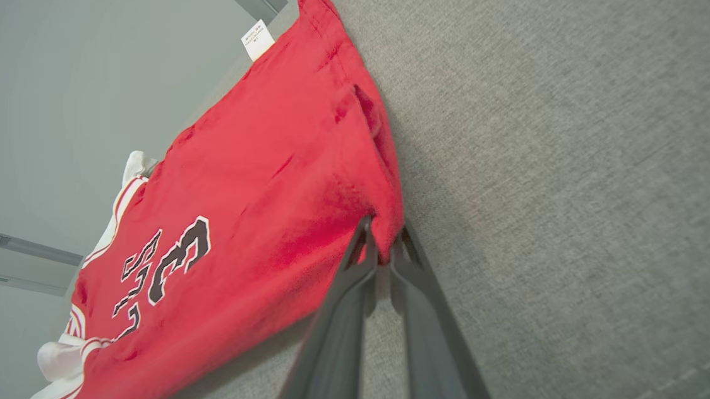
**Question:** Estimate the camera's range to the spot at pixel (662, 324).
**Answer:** Roughly 74 mm

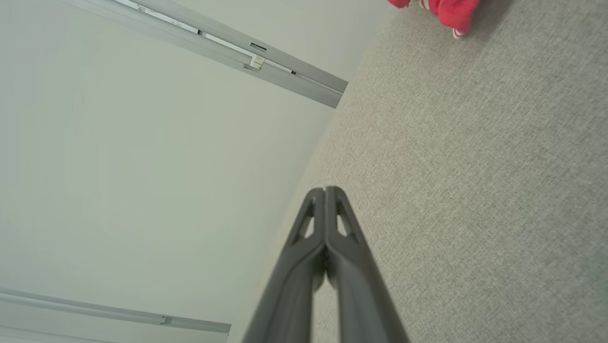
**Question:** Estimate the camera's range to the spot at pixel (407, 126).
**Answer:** Roughly 267 mm

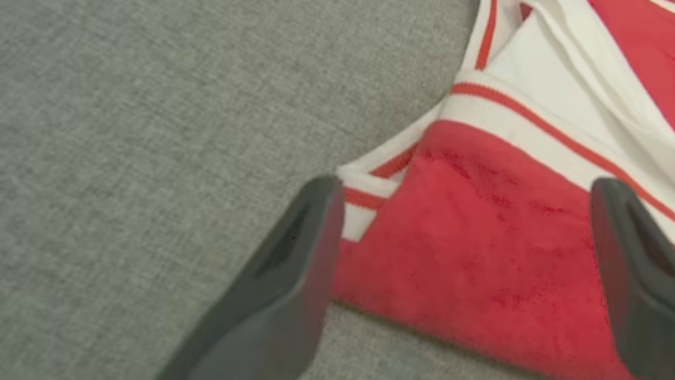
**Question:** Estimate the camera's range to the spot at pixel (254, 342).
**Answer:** Roughly 78 mm

